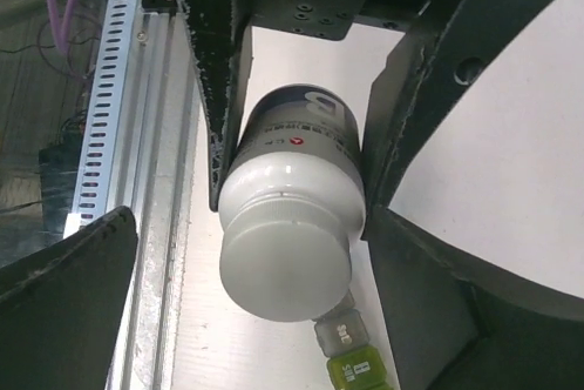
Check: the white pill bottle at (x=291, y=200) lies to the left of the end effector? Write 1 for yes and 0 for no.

0

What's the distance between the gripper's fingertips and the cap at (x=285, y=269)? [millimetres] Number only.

23

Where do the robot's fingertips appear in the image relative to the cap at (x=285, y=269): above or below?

above

